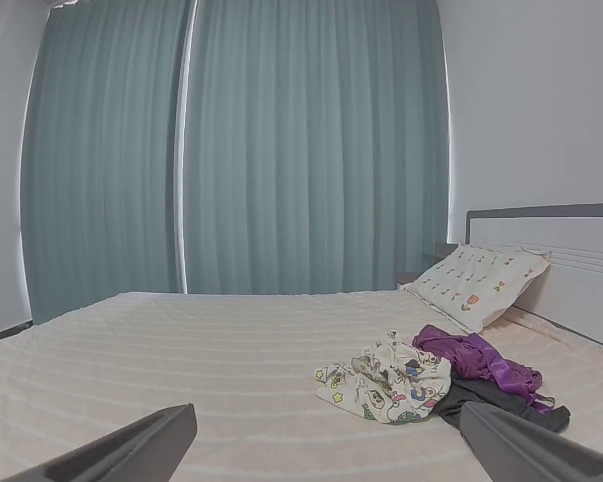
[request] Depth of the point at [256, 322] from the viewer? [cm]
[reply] 107.2cm
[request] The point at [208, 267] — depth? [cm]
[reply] 188.9cm
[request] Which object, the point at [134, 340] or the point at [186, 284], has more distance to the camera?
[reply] the point at [186, 284]
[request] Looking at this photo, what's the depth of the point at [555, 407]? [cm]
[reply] 40.5cm
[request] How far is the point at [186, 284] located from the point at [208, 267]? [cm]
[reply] 20.2cm
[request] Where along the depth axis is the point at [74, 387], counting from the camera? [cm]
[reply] 55.4cm
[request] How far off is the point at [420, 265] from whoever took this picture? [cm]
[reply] 190.0cm
